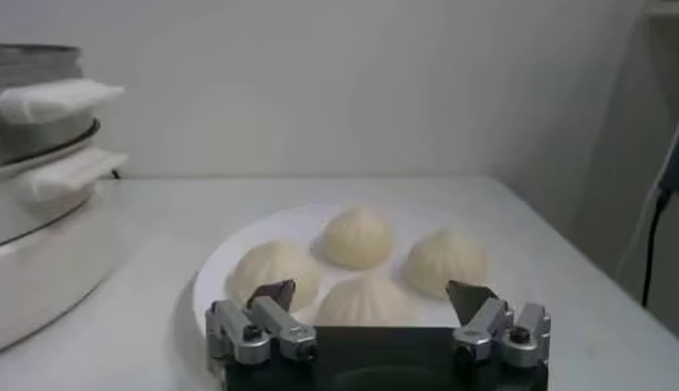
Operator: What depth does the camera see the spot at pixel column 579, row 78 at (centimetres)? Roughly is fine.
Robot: Roughly 64 cm from the viewpoint.
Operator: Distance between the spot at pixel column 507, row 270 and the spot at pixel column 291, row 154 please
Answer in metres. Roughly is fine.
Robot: roughly 0.39 m
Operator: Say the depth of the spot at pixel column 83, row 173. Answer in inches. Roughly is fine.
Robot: About 13 in.
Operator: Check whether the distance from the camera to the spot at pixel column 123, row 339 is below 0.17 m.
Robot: No
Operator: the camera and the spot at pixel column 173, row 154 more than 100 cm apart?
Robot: No
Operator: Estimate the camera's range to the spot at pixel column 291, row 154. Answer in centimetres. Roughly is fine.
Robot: About 67 cm.
